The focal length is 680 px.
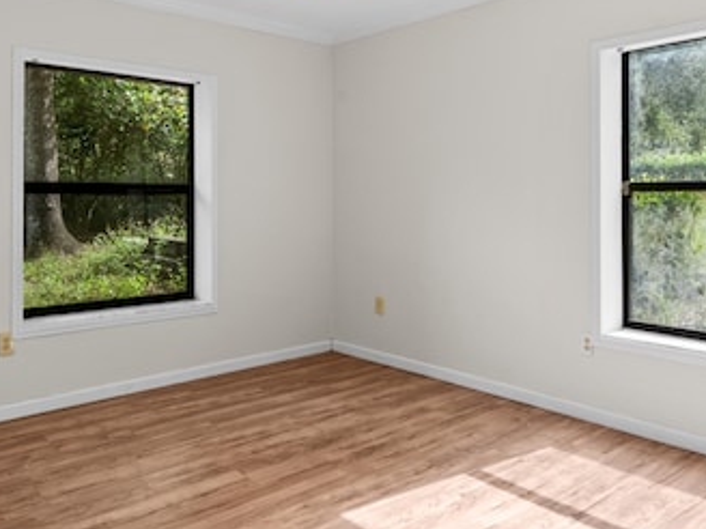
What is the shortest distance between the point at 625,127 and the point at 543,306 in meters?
1.06

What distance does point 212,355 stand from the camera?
4492 millimetres

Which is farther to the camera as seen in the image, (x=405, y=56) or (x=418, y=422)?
(x=405, y=56)

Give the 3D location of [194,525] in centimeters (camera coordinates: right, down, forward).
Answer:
(-58, 94, 256)

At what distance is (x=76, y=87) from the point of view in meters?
3.88

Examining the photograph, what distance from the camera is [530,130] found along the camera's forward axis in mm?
3850

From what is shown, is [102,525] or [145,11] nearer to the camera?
[102,525]

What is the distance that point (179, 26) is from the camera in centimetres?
410

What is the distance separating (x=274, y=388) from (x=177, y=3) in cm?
246

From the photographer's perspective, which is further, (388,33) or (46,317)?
(388,33)

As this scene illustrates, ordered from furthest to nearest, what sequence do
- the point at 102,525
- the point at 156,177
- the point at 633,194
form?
the point at 156,177 > the point at 633,194 > the point at 102,525

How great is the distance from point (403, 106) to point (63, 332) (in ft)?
8.38

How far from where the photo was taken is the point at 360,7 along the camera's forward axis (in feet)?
13.8

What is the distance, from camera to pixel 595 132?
3544mm

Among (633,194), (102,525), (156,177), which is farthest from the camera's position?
(156,177)

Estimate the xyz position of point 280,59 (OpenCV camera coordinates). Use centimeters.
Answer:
(-52, -146, 467)

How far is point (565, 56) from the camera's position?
3650 millimetres

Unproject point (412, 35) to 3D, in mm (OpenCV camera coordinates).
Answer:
(389, -1529, 4419)

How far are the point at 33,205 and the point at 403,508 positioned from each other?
2.60 metres

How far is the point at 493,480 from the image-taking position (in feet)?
9.92

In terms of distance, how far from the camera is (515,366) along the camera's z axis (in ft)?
13.4

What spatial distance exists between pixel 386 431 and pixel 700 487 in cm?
137

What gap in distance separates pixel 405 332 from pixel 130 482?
2.26 meters
